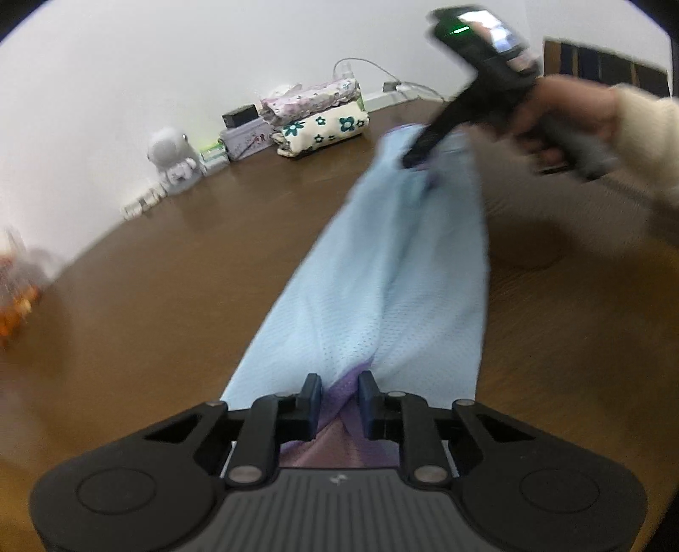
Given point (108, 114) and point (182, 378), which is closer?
point (182, 378)

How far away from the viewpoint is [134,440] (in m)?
0.063

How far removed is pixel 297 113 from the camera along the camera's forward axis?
40.6 centimetres

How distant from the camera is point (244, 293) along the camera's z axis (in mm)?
253

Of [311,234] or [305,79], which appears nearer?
[311,234]

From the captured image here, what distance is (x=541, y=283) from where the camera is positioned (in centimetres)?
18.6

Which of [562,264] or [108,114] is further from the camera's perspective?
[108,114]

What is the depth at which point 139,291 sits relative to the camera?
31.0 centimetres

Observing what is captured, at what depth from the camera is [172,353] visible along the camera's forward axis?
22.7 cm

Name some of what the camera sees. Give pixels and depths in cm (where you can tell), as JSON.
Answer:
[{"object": "light-blue garment", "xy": [382, 272]}, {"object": "brown table", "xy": [149, 306], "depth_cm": 28.4}]

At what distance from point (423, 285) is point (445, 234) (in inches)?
2.13

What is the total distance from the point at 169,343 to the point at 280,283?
0.353ft

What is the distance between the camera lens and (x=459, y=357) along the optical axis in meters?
0.166

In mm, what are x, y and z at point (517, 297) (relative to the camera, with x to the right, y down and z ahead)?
(115, -8, 184)

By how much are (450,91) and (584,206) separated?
72.1 centimetres

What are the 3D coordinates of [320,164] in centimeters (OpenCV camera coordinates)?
(-2.7, -20.5, 41.4)

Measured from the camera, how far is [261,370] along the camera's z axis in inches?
6.68

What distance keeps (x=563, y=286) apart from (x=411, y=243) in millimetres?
116
